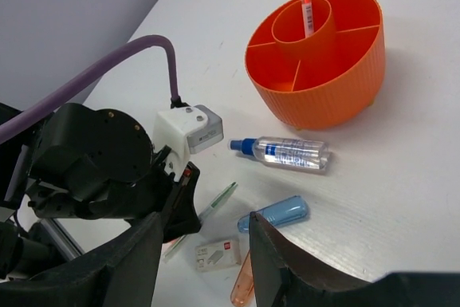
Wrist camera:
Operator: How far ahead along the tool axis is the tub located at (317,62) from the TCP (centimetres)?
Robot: 23.0cm
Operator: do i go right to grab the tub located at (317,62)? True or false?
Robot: True
